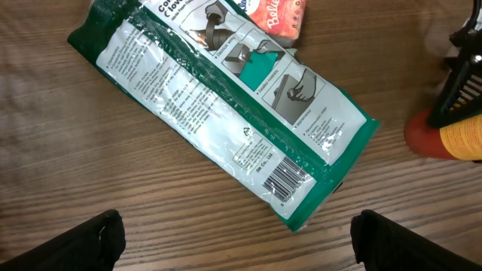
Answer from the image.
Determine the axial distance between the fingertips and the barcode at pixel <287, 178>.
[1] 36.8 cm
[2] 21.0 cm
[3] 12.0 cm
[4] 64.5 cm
[3]
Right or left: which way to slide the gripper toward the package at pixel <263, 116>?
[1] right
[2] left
[1]
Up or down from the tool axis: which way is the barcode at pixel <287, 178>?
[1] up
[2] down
[2]
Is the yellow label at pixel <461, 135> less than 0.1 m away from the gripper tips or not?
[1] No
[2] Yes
[1]
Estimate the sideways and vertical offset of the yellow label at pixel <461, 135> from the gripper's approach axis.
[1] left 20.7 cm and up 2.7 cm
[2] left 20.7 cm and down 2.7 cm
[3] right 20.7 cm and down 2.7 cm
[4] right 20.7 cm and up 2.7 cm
[3]
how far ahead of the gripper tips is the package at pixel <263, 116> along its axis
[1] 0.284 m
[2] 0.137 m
[2]
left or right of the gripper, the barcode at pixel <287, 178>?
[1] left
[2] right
[2]
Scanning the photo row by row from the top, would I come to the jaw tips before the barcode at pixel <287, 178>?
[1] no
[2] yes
[1]
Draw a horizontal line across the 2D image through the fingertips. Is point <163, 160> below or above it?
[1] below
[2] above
[2]
